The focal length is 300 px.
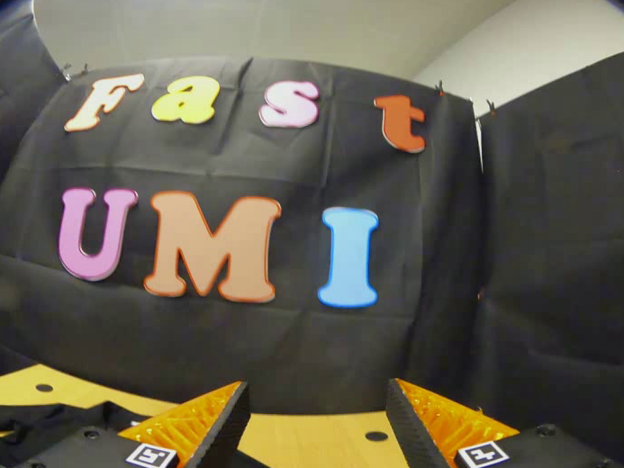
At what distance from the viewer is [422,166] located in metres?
0.915

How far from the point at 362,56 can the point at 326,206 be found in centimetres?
226.3

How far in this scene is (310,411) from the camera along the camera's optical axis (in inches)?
25.16

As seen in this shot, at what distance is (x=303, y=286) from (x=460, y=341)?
51.3 centimetres

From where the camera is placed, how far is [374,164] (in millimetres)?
883

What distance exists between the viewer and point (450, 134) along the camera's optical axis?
3.208 ft

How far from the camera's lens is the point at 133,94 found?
2.786 ft

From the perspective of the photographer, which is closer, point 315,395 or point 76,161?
point 315,395

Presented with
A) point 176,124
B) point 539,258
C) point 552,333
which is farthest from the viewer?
point 176,124

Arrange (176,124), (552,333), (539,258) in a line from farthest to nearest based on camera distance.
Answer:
1. (176,124)
2. (539,258)
3. (552,333)

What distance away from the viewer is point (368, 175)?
34.26 inches

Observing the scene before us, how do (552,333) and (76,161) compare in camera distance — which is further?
(76,161)

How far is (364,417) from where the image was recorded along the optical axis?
60.4 centimetres

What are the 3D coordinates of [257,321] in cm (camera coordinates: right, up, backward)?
(-13.8, -24.5, -70.5)

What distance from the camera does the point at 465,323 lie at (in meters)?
0.779

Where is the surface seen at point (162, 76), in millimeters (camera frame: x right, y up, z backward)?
(-563, 717, -892)

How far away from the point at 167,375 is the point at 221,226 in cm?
47.5

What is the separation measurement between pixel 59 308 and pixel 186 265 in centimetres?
46.7

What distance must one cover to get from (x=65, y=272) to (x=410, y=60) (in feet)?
9.729

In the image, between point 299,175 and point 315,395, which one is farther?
point 299,175

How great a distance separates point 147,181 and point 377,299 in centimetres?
75.7

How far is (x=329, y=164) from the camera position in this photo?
0.855 meters

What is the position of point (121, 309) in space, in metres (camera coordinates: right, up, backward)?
(-0.518, -0.209, -0.658)
